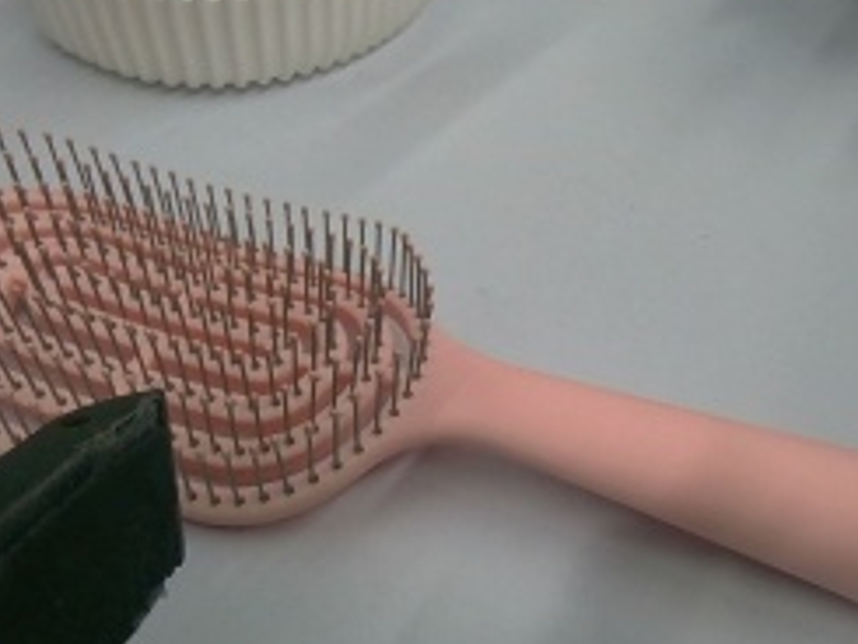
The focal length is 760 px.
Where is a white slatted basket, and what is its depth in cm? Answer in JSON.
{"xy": [183, 15], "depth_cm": 21.6}
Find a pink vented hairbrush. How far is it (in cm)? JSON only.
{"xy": [68, 278], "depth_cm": 17.6}
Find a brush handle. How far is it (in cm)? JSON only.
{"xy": [807, 502], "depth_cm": 14.4}
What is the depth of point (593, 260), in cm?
21.4
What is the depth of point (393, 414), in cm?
16.0
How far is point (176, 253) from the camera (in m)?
0.185
